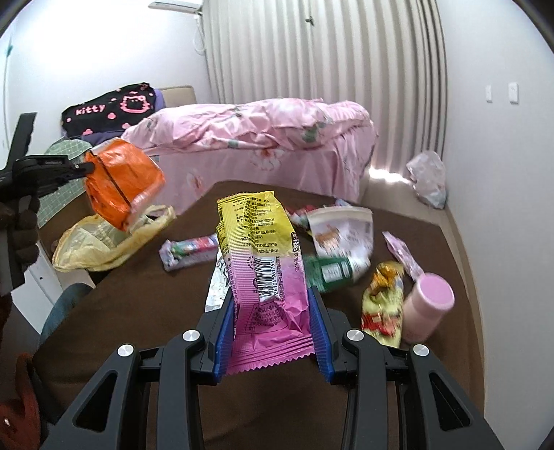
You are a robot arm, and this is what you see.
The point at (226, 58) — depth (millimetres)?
From where the picture was taken, the point at (226, 58) is about 2179 millimetres away.

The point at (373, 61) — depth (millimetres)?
From where the picture was taken, the point at (373, 61) is about 1579 millimetres away.

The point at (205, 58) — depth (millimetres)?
From where the picture was taken, the point at (205, 58) is about 2299 millimetres away.

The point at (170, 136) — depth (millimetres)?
From where the picture was taken, the point at (170, 136) is about 665 millimetres away.

